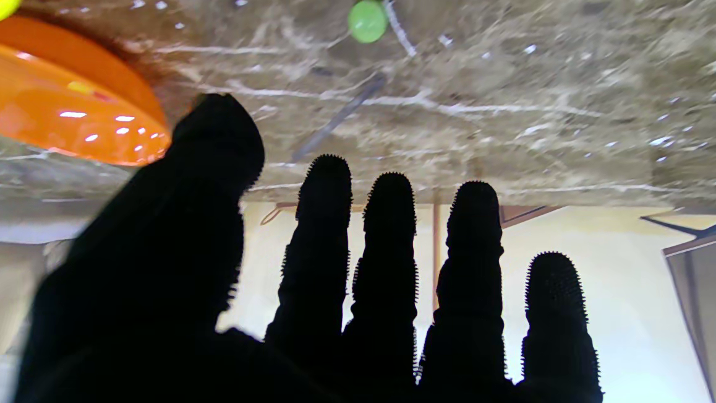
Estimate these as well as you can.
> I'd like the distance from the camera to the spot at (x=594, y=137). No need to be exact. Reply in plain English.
277mm.
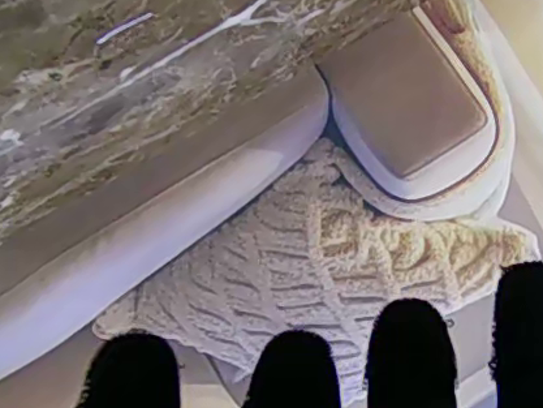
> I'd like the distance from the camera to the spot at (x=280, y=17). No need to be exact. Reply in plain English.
397mm.
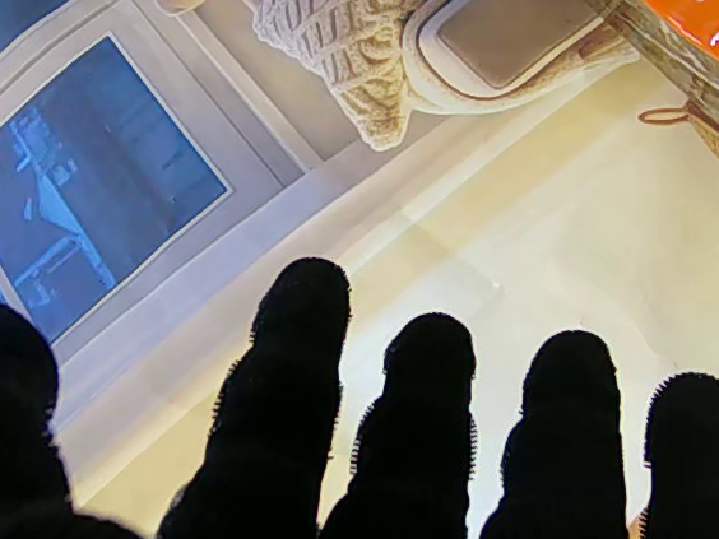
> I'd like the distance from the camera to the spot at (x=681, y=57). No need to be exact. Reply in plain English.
457mm.
